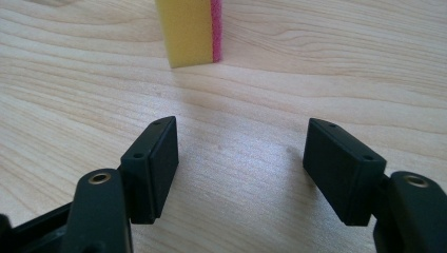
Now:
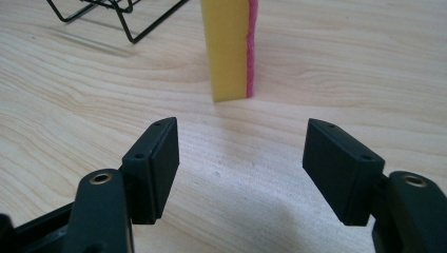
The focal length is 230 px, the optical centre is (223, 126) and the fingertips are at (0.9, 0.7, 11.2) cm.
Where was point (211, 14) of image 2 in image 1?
out of view
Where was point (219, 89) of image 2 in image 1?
[179, 53]
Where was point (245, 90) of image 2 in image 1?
[210, 55]
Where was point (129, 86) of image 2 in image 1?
[58, 46]
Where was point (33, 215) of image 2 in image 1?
out of view
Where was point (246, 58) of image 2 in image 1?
[211, 17]
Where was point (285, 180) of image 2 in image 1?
[259, 168]
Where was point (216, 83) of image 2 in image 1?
[174, 46]
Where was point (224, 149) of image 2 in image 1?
[182, 128]
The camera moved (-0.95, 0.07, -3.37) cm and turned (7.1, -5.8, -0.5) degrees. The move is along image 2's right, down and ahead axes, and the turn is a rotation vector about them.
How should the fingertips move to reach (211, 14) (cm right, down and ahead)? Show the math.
Match in image 1: out of view, so can't triangulate
Estimated depth ≈ 11.9 cm
Right of the camera = (x − centre x) × depth / focal length = (211 − 223) × 11.9 / 230 = -0.6 cm
Down from the camera = (y − centre y) × depth / focal length = (14 − 126) × 11.9 / 230 = -5.8 cm
From the fingertips = (right, down, depth) − fingertips = (-0.6, -5.8, 11.9) − (0.9, 0.7, 11.2) = (-1.5, -6.5, 0.7) cm
Would closing now pinch that exact spot? no
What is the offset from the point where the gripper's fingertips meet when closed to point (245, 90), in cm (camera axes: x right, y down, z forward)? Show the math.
Match in image 1: (210, 55)
Lens distortion: small
Corrected for the turn = (210, 55) rotated by (-7.1, 5.8, 0.5) degrees = (234, 85)
Parallax in x = 234 − 245 = -11 px
Pixels from centre = 234 − 223 = 11 px
Depth = (focal length × move right − pixels from centre × move ahead) / parallax = (230 × (-0.95) − 11 × (-3.37)) / (-11) = (-218.5 − (-37.07)) / (-11) = -181.43 / (-11) = 16.5 cm
Right of the camera = (x − centre x) × depth / focal length = (245 − 223) × 16.5 / 230 = 1.6 cm
Down from the camera = (y − centre y) × depth / focal length = (90 − 126) × 16.5 / 230 = -2.6 cm
From the fingertips = (right, down, depth) − fingertips = (1.6, -2.6, 16.5) − (0.9, 0.7, 11.2) = (0.7, -3.3, 5.3) cm
Would closing now pinch that exact spot? no
